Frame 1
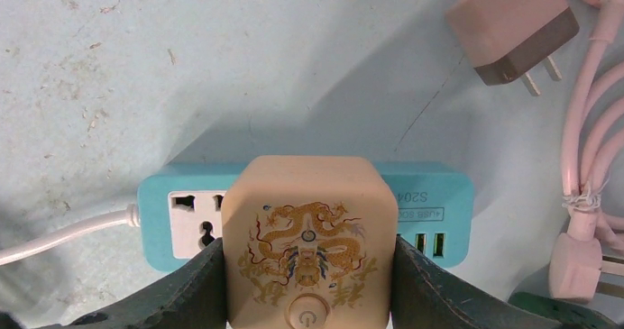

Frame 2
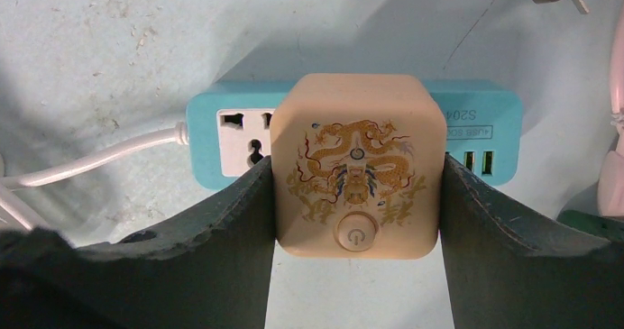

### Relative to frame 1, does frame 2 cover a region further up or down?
down

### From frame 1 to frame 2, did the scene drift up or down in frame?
up

